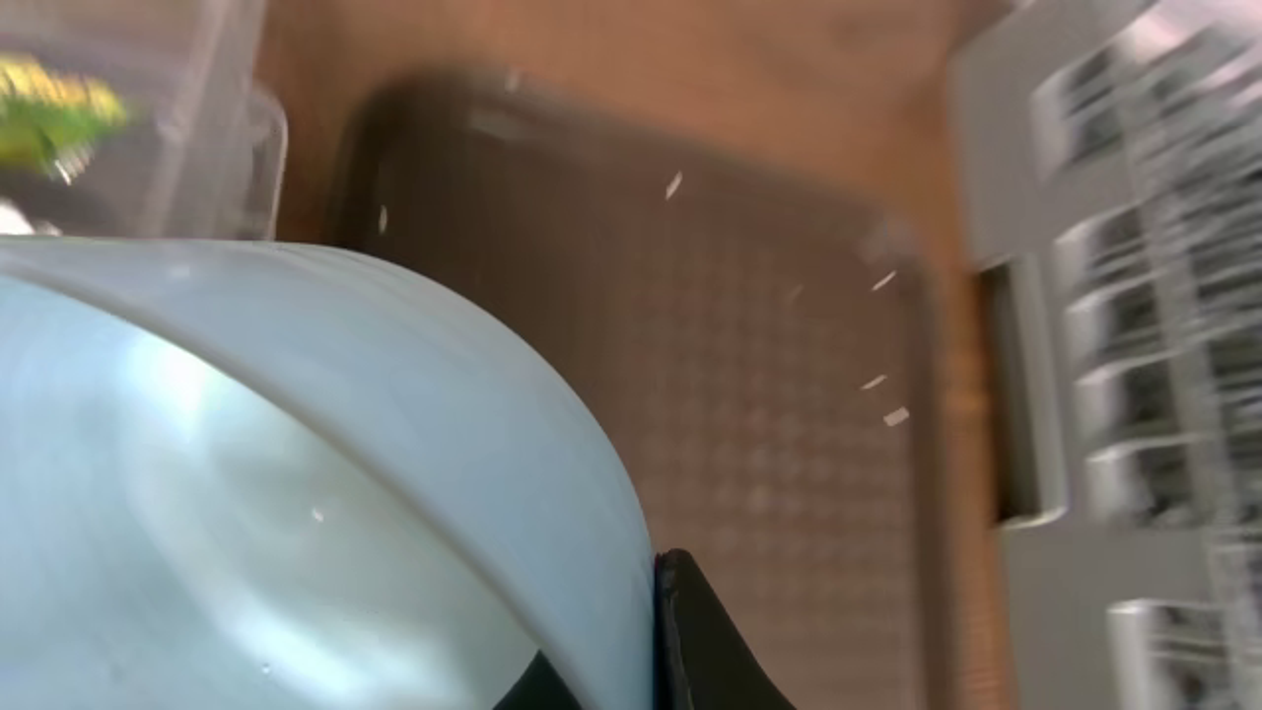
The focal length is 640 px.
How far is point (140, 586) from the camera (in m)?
0.101
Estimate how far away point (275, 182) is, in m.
0.231
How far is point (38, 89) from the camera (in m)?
0.185
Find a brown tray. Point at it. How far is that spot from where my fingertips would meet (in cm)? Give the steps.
Where the fingertips would meet: at (629, 583), depth ~ 9.5 cm
Brown tray: at (706, 284), depth ~ 30.6 cm
Forward = object depth - fingertip depth = 30.6 - 9.5 = 21.1 cm
Right of the fingertips ~ 3.5 cm
Down from the fingertips ~ -6.8 cm
Distance = sqrt(forward**2 + right**2 + down**2) = sqrt(21.1**2 + 3.5**2 + (-6.8)**2) = 22.4 cm
